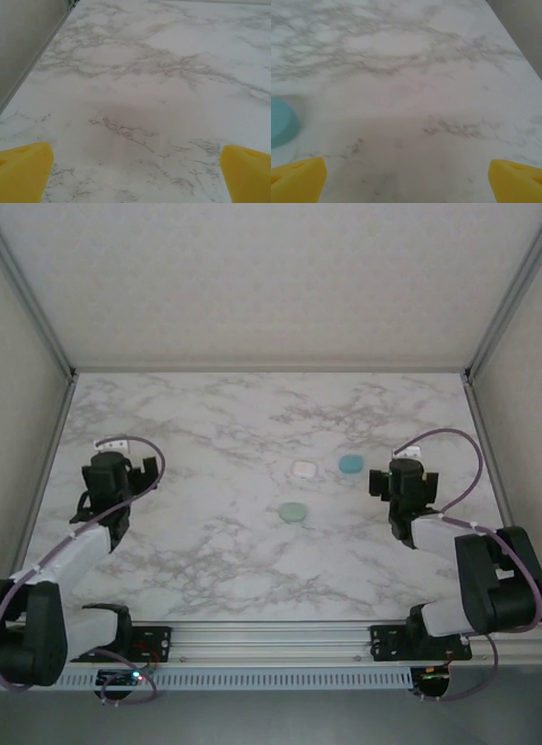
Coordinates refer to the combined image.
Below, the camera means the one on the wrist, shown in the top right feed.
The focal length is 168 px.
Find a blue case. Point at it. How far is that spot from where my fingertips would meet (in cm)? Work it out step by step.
Where the fingertips would meet: at (407, 166), depth ≈ 9.3 cm
Blue case: at (281, 122), depth ≈ 12.9 cm
Forward = object depth − fingertip depth = 12.9 − 9.3 = 3.6 cm
Right of the fingertips ≈ -9.8 cm
Down from the fingertips ≈ -2.0 cm
Straight-line distance = √(forward² + right² + down²) = √(3.6² + (-9.8)² + (-2.0)²) = 10.6 cm
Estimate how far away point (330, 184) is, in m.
0.135
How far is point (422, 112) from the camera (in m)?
0.185
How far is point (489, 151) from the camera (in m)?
0.175
